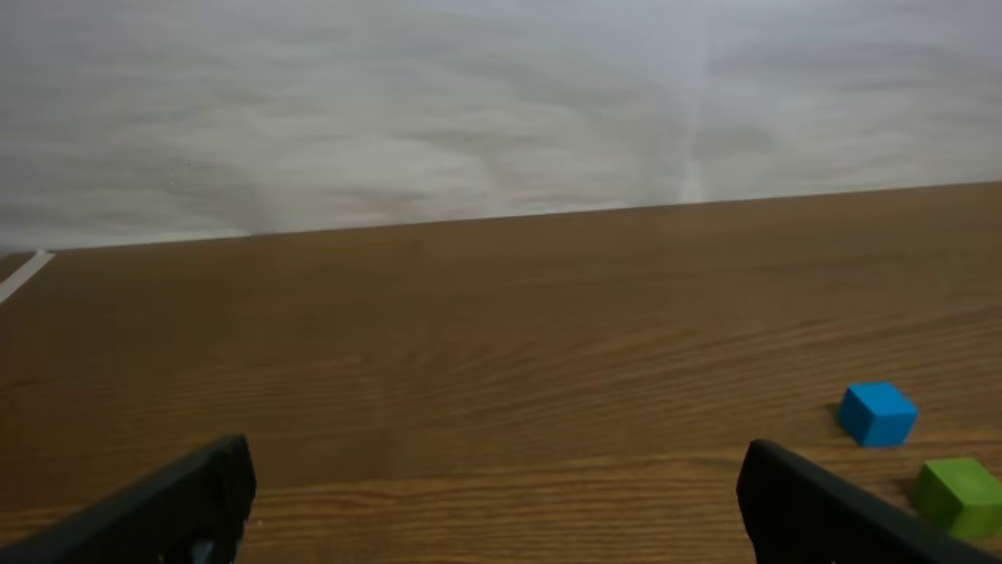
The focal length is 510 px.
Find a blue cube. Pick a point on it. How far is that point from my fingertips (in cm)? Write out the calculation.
Where the fingertips would meet: pixel (491, 471), depth ≈ 9.6 cm
Blue cube: pixel (879, 414), depth ≈ 29.4 cm
Forward = object depth - fingertip depth = 29.4 - 9.6 = 19.8 cm
Right of the fingertips ≈ 22.7 cm
Down from the fingertips ≈ 4.1 cm
Distance = √(forward² + right² + down²) = √(19.8² + 22.7² + 4.1²) = 30.4 cm
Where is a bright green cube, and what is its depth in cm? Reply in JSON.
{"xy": [958, 492], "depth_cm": 24.8}
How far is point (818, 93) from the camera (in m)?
0.583
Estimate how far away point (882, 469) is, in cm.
28.7
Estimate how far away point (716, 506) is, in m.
0.274
